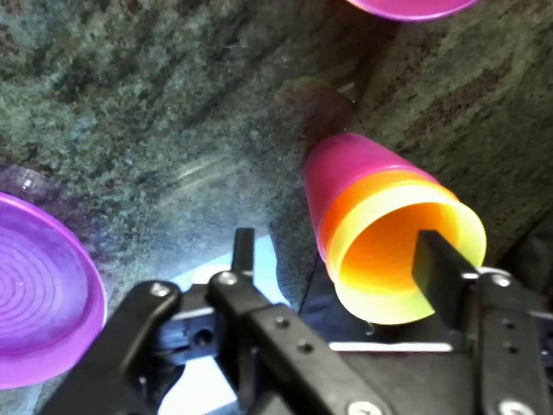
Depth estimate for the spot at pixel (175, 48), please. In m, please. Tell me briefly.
The spot at pixel (175, 48) sits 0.254 meters from the camera.
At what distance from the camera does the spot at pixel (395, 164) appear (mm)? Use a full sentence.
The spot at pixel (395, 164) appears at a camera distance of 220 millimeters.
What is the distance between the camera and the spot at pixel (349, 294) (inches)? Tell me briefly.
The depth of the spot at pixel (349, 294) is 8.3 inches.
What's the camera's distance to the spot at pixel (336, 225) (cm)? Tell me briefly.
The depth of the spot at pixel (336, 225) is 20.3 centimeters.
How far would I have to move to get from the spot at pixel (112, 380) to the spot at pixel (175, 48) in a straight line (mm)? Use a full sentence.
As the crow flies, the spot at pixel (112, 380) to the spot at pixel (175, 48) is 218 millimeters.
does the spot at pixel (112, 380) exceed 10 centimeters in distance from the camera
no
